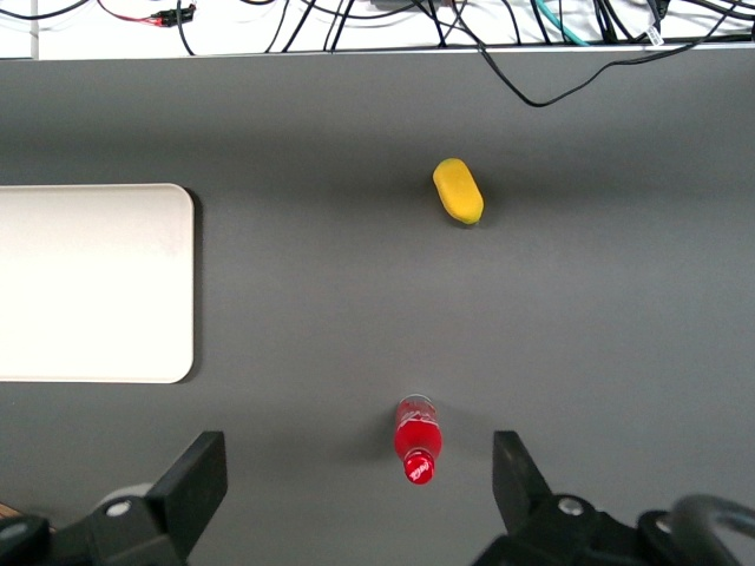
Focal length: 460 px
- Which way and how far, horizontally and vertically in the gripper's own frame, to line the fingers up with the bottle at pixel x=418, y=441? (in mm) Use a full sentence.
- The alignment correction needed for the bottle at pixel x=418, y=441 in the end effector's frame is 43 mm right and 141 mm down.
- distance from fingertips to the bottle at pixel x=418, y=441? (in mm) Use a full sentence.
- The bottle at pixel x=418, y=441 lies roughly 317 mm from the fingertips.
